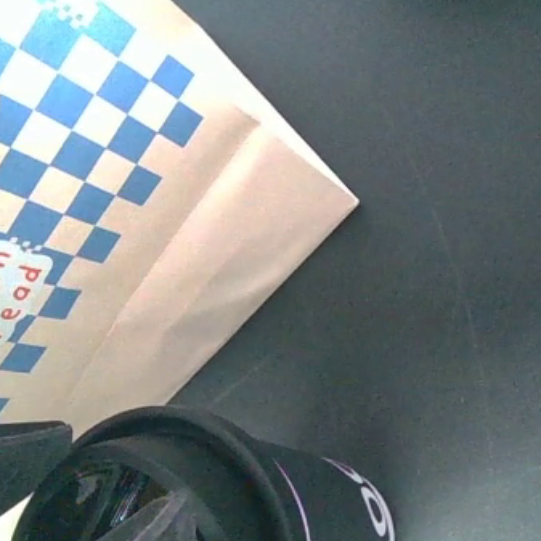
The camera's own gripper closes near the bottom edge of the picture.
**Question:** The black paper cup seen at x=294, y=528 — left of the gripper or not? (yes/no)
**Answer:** yes

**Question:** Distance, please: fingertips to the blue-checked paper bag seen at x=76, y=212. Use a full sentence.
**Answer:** Measured from the fingertips, the blue-checked paper bag seen at x=76, y=212 is 0.142 meters away.

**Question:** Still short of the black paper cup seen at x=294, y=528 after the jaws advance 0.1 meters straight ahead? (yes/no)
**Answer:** no

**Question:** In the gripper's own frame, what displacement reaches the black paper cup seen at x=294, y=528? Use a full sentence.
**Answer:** The fingertips will meet the black paper cup seen at x=294, y=528 after a gripper-frame move of 0.023 meters left, 0.055 meters down and 0.055 meters forward.

